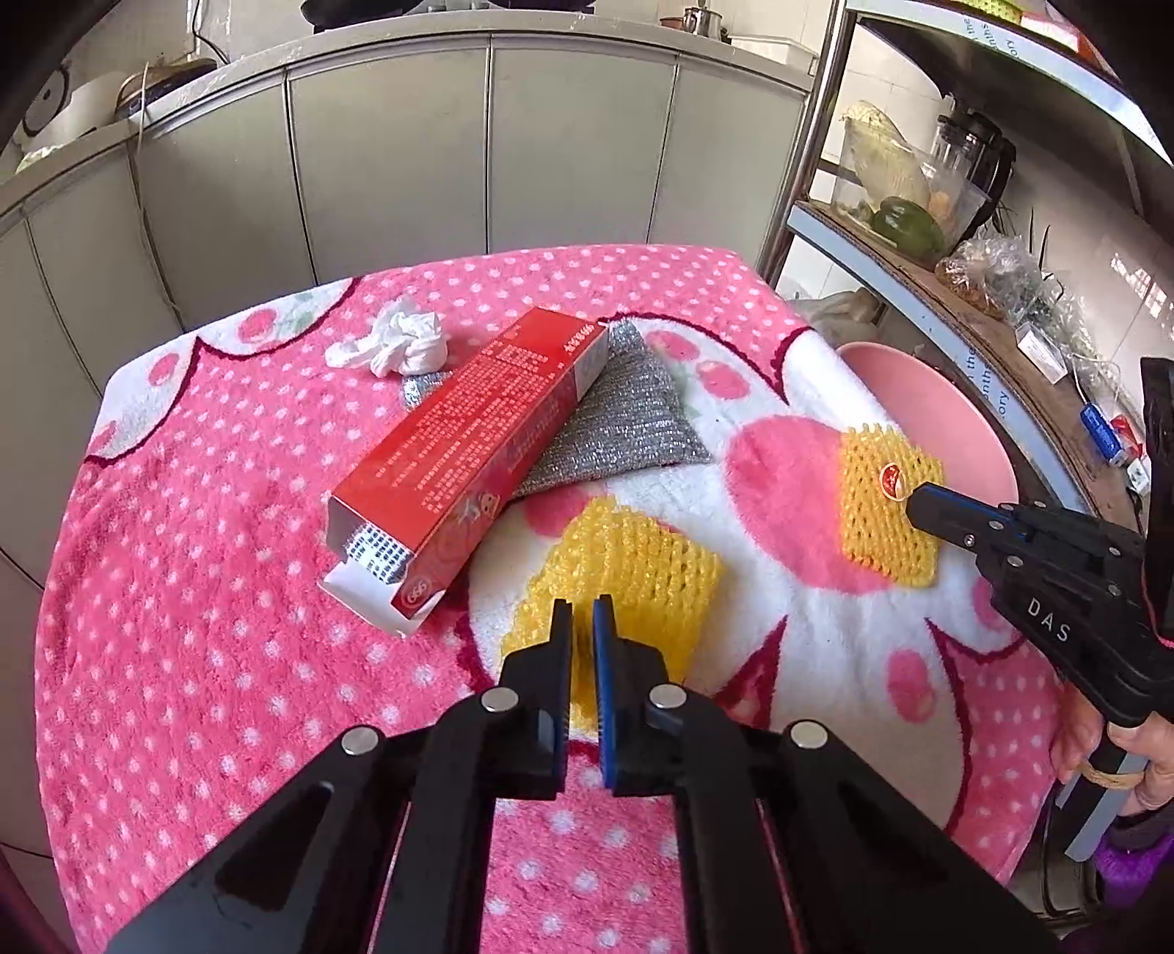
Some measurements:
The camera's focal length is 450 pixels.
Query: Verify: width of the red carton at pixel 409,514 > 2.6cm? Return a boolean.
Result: True
